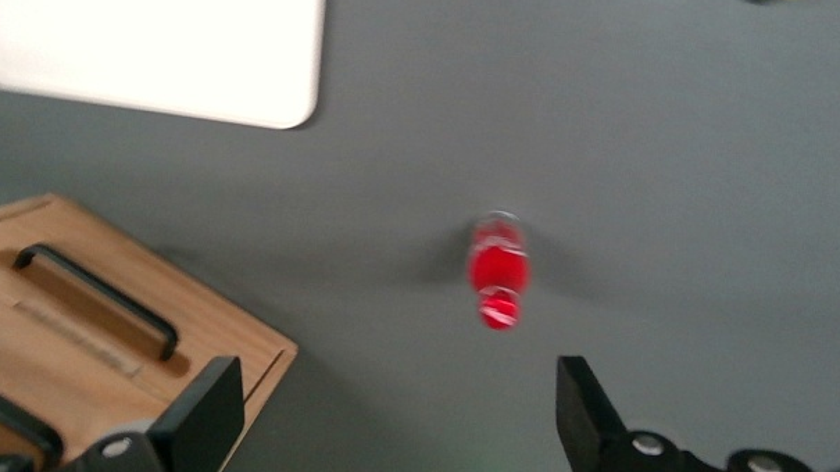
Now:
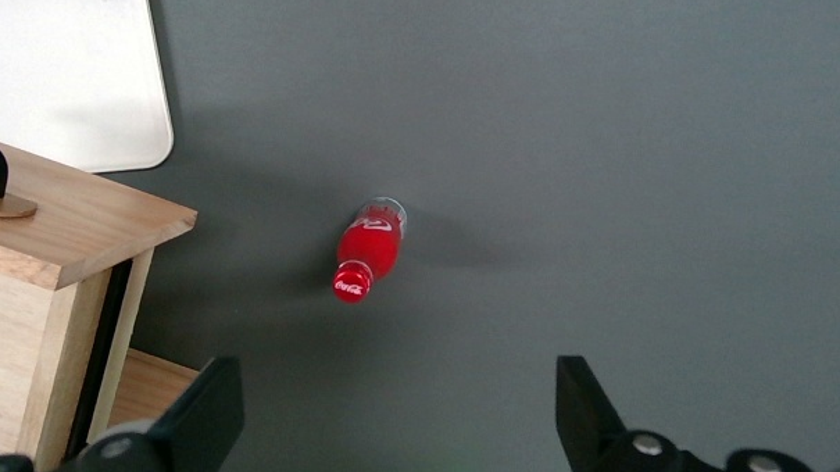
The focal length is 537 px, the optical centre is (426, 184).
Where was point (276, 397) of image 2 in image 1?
[345, 374]
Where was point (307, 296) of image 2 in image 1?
[402, 287]
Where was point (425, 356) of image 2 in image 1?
[500, 370]
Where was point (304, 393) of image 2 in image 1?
[373, 377]
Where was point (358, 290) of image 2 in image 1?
[508, 320]
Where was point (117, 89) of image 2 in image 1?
[270, 42]
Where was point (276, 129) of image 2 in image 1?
[418, 121]
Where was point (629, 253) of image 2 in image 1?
[727, 322]
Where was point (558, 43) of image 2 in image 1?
[723, 105]
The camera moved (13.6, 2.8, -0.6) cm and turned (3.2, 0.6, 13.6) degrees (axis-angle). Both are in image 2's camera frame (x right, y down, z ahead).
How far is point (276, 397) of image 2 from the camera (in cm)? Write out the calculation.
Match in image 1: (345, 374)
Lens distortion: small
Without the rotation = (345, 374) rotated by (-3.2, -0.6, -13.6) degrees = (389, 423)
Disparity in x = 389 - 276 = 113 px
Pixels from centre = 389 - 426 = -37 px
Depth = (focal length * move right - pixels from centre * move ahead) / disparity = (537 * 13.6 - (-37) * (-0.6)) / 113 = (7303.2 - 22.2) / 113 = 7281 / 113 = 64.4 cm
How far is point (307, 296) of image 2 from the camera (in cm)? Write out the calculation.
Match in image 1: (402, 287)
Lens distortion: small
Without the rotation = (402, 287) rotated by (-3.2, -0.6, -13.6) degrees = (425, 322)
Disparity in x = 425 - 307 = 118 px
Pixels from centre = 425 - 426 = -1 px
Depth = (focal length * move right - pixels from centre * move ahead) / disparity = (537 * 13.6 - (-1) * (-0.6)) / 118 = (7303.2 - 0.6) / 118 = 7302.6 / 118 = 61.9 cm
